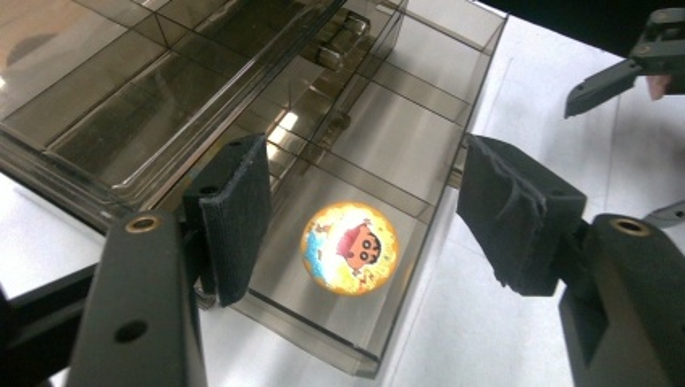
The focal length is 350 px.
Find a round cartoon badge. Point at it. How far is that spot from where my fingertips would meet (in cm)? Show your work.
Where the fingertips would meet: pixel (358, 178), depth ≈ 10.8 cm
Round cartoon badge: pixel (348, 245), depth ≈ 15.6 cm
Ahead = object depth − fingertip depth = 15.6 − 10.8 = 4.8 cm
Right of the fingertips ≈ -0.2 cm
Down from the fingertips ≈ 2.8 cm
Straight-line distance = √(ahead² + right² + down²) = √(4.8² + (-0.2)² + 2.8²) = 5.6 cm
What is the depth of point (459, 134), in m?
0.254
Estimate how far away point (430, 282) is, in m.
0.197
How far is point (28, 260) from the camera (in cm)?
17.9
